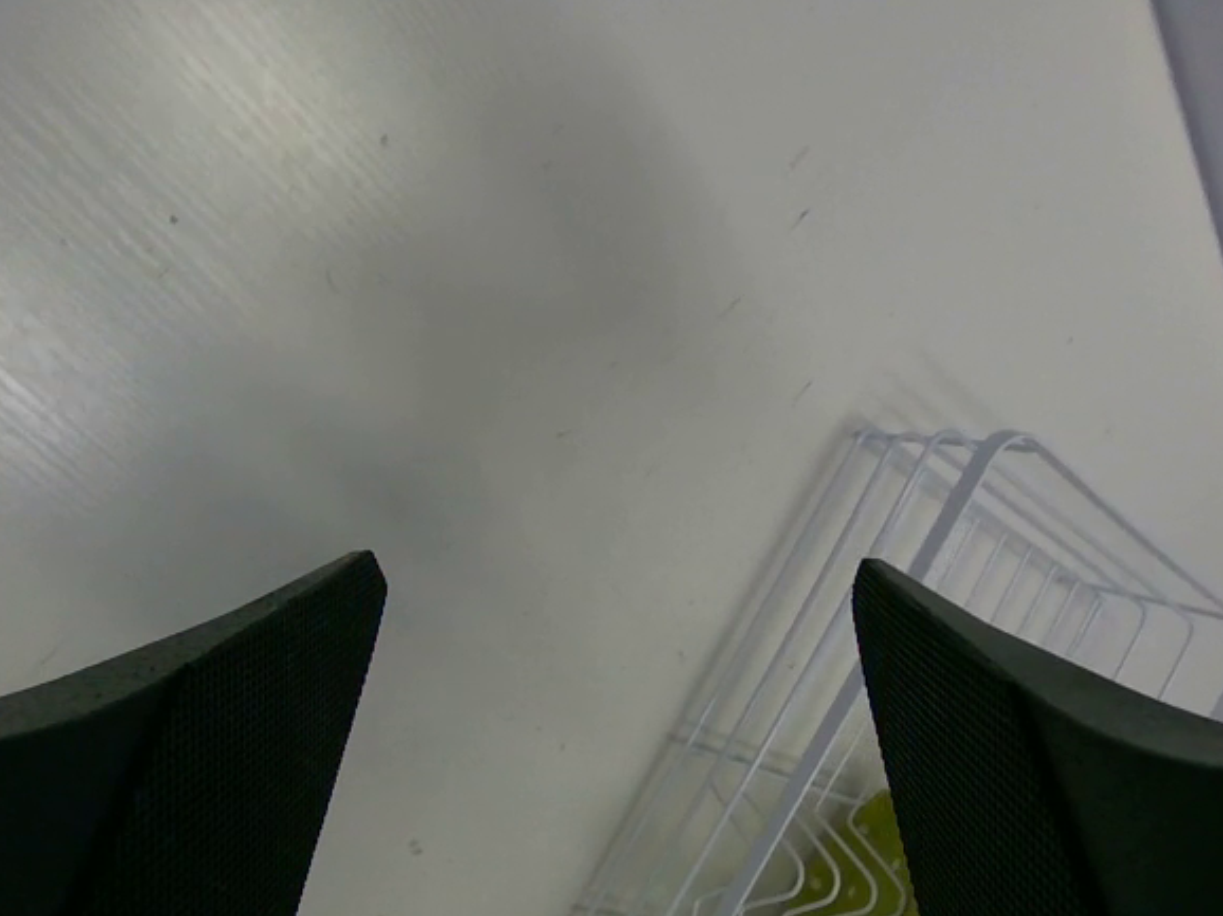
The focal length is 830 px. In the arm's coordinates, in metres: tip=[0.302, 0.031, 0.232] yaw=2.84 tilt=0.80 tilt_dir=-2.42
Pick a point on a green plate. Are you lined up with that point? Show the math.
Green plate: at (851, 898)
Where the gripper would land if it went straight down: (385, 406)
Gap right in the image: about 0.251 m
Gap up in the image: about -0.313 m
Image right, in the arm's axes = (cos(yaw), sin(yaw)) = (cos(2.84), sin(2.84)) = (-0.955, 0.297)
Image up, in the arm's axes = (-sin(yaw), cos(yaw)) = (-0.297, -0.955)
Move = gap right * image right + gap up * image up = 0.251 * (-0.955, 0.297) + (-0.313) * (-0.297, -0.955) = (-0.147, 0.373) m
Target = tip + move = (0.302, 0.031) + (-0.147, 0.373) = (0.155, 0.404) m
Length of the move = sqrt((-0.147)^2 + 0.373^2) = 0.401 m
Lined up (within 0.02 m)? 0.401 >= 0.02, so no
